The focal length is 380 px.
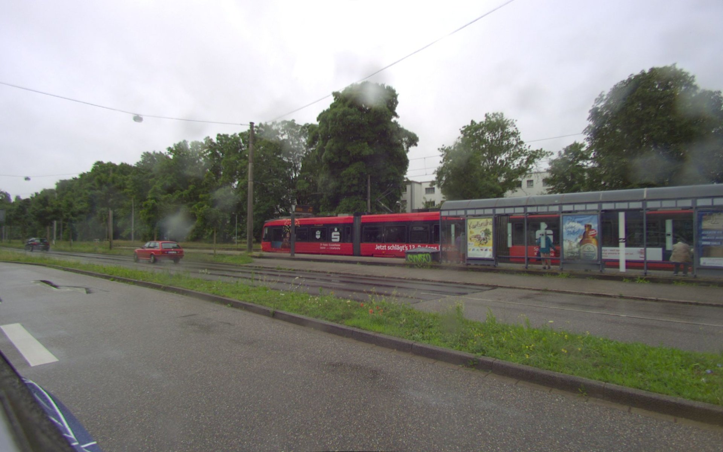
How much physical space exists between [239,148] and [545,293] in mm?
52803

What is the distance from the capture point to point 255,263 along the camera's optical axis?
2413 cm

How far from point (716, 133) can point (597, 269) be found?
33.3 m

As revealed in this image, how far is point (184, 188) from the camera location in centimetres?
7036

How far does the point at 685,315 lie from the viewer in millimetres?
12299

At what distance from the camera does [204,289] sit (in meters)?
9.34

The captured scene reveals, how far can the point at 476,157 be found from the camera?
45399 mm

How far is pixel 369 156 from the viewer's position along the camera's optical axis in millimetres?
44960

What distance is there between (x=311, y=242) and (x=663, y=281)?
79.4ft

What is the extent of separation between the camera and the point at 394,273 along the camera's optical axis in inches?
663

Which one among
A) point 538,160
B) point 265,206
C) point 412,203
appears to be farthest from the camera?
point 412,203

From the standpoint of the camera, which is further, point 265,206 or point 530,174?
point 530,174

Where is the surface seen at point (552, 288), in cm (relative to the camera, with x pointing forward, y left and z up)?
(1204, -632, -198)

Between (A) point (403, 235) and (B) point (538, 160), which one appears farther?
(B) point (538, 160)

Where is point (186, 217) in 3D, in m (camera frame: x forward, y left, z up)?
(68.05, 30.58, 1.29)

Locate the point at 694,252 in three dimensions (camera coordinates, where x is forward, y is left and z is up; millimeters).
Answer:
(12461, -11225, -881)

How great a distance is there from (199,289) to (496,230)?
12.5m

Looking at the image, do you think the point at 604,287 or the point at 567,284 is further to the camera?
the point at 567,284

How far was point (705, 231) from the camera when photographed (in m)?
12.0

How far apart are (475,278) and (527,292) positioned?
326cm

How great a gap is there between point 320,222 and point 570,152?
4129 centimetres

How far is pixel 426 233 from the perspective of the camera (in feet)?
90.2

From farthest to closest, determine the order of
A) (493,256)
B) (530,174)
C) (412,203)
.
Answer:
1. (412,203)
2. (530,174)
3. (493,256)
